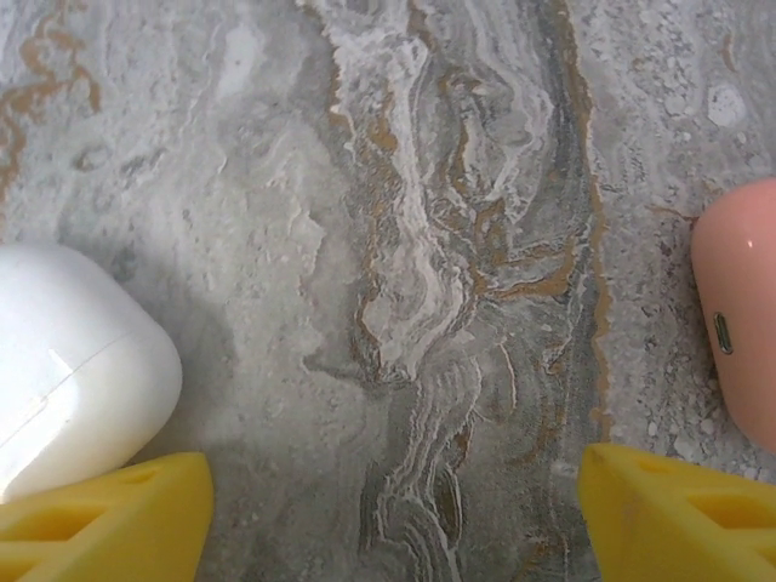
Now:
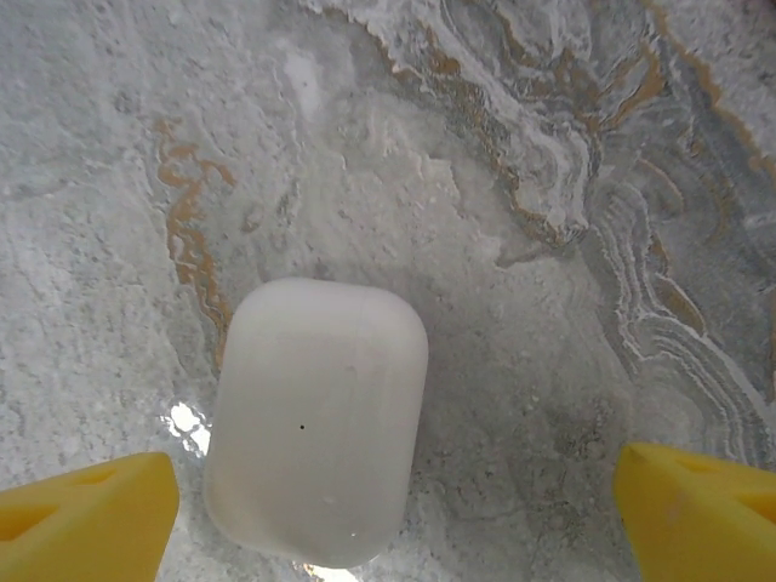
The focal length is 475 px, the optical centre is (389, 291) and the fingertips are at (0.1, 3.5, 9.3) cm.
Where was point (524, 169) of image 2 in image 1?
[390, 286]
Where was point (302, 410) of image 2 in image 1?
out of view
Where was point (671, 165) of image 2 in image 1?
[524, 370]
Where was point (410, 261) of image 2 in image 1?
[222, 303]
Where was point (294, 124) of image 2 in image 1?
[199, 93]
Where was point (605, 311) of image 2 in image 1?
[377, 470]
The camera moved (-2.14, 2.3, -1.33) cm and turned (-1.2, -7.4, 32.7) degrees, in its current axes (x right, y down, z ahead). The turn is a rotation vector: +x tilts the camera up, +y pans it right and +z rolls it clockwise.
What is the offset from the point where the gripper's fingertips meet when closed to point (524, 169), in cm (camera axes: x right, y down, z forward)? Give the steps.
Same point in image 1: (390, 286)
Lens distortion: small
Without the rotation = (390, 286) rotated by (1.2, 7.4, -32.7) degrees = (443, 260)
Disparity in y = 260 - 169 = 91 px
Pixels from centre = 260 - 291 = -31 px
Depth = (focal length * move down - pixels from centre * move ahead) / disparity = (475 * 2.3 - (-31) * (-1.33)) / 91 = (1092.5 - 41.23) / 91 = 1051.27 / 91 = 11.6 cm
Right of the camera = (x - centre x) * depth / focal length = (524 - 389) * 11.6 / 475 = 3.3 cm
Down from the camera = (y - centre y) * depth / focal length = (169 - 291) * 11.6 / 475 = -3.0 cm
Offset = (right, down, depth) - fingertips = (3.3, -3.0, 11.6) - (0.1, 3.5, 9.3) = (3.2, -6.5, 2.3) cm
If I closed now, would that point be between the fingertips? no
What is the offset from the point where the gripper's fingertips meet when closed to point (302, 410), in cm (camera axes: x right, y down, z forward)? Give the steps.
Same point in image 1: out of view, so can't triangulate
Estimated depth: about 9.5 cm
Right of the camera = (x - centre x) * depth / focal length = (302 - 389) * 9.5 / 475 = -1.7 cm
Down from the camera = (y - centre y) * depth / focal length = (410 - 291) * 9.5 / 475 = 2.4 cm
Offset = (right, down, depth) - fingertips = (-1.7, 2.4, 9.5) - (0.1, 3.5, 9.3) = (-1.8, -1.1, 0.2) cm
If I closed now, would that point be between the fingertips? maybe
